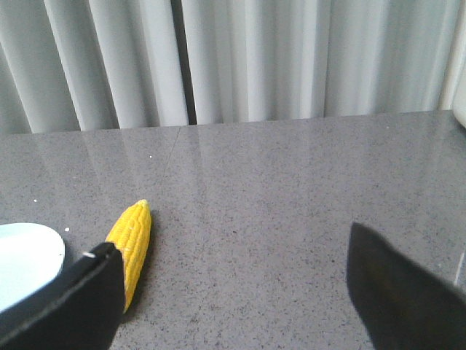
**Question:** Going to the corn at (129, 233) and then back again, does the gripper move rightward first, in the camera's view?
1: yes 2: no
**Answer:** 2

**Question:** If this photo were placed immediately to the left of another photo, would the plate at (31, 247) be closer to the join than to this photo's outer edge?
1: yes 2: no
**Answer:** 2

**Question:** The corn at (129, 233) would end up on which side, left or right, if the picture were turned through 180°?
1: left 2: right
**Answer:** 2

